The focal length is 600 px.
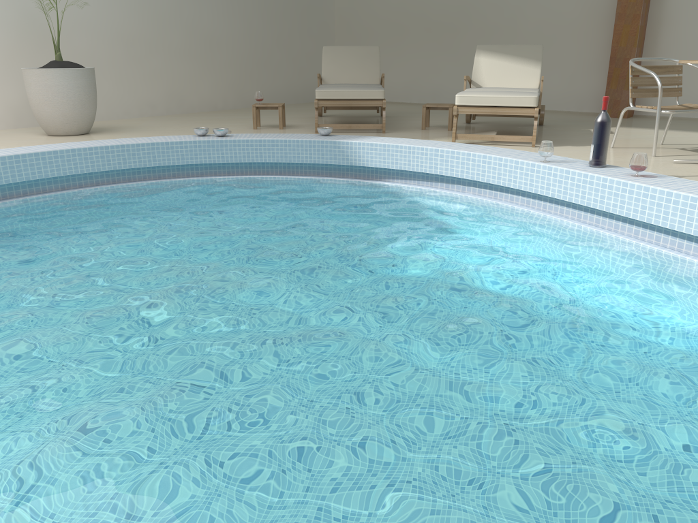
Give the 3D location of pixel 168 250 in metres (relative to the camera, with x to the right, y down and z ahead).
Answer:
(-0.99, -0.06, 3.33)

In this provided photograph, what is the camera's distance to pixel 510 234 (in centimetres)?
361

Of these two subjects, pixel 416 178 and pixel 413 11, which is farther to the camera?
pixel 413 11

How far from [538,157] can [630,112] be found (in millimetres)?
4224

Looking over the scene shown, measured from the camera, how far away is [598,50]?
783 centimetres

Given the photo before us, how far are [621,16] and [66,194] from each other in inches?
258

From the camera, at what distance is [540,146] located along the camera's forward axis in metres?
4.00

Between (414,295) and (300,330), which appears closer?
(300,330)

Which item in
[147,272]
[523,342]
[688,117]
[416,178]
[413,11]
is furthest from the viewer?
[413,11]

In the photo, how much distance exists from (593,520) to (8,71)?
7090mm

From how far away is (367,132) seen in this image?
6.25 metres

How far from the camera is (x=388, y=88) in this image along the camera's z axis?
32.7ft

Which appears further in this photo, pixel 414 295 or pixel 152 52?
pixel 152 52

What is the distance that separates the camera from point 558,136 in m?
5.91

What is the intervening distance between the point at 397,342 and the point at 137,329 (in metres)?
1.02

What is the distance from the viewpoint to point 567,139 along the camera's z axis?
568 centimetres

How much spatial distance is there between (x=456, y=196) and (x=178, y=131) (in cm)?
331

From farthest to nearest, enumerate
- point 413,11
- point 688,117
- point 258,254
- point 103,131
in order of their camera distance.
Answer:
point 413,11 > point 688,117 > point 103,131 > point 258,254

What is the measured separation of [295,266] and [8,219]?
2176 millimetres

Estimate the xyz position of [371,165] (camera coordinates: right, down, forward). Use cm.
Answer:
(19, -80, 504)

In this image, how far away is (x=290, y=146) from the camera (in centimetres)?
521

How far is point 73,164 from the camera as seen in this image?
4.74 meters

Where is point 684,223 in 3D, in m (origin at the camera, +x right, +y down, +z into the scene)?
(1.75, -0.20, 3.16)
